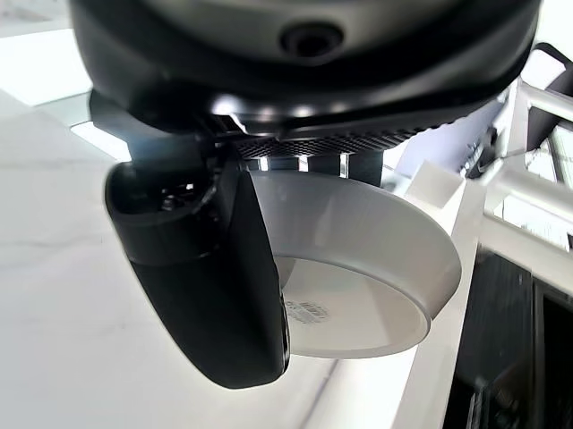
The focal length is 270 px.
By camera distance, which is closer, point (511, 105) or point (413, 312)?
point (413, 312)

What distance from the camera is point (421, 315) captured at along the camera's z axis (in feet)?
0.43

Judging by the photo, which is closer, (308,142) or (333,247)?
(308,142)

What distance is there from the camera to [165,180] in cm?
6.0

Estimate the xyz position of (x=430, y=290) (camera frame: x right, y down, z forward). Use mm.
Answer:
(70, 32, 130)

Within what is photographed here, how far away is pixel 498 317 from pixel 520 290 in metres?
0.07

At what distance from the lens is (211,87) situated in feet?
0.15

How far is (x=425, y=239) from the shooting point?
0.13 m

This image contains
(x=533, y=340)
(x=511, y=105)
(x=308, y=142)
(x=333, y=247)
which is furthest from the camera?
(x=511, y=105)

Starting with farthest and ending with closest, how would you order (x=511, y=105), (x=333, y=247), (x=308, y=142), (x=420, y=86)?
(x=511, y=105) > (x=333, y=247) > (x=308, y=142) > (x=420, y=86)

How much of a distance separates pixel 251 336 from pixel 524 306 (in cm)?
45.9

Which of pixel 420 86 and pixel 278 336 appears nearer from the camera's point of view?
pixel 420 86

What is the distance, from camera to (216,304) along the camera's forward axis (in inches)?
2.59

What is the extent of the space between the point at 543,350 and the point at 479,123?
31.39 inches

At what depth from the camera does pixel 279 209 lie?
0.12 metres

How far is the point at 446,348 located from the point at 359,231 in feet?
0.78

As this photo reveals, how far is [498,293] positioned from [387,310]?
1.160 ft

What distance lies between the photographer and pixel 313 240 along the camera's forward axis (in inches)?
4.56

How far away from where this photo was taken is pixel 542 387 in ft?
0.98

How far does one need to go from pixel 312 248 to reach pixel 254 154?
2.04 inches

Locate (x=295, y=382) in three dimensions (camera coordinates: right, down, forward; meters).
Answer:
(0.029, 0.423, 0.720)

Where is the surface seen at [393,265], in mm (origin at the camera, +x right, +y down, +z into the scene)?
(49, 19, 121)

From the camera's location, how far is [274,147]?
0.07 meters
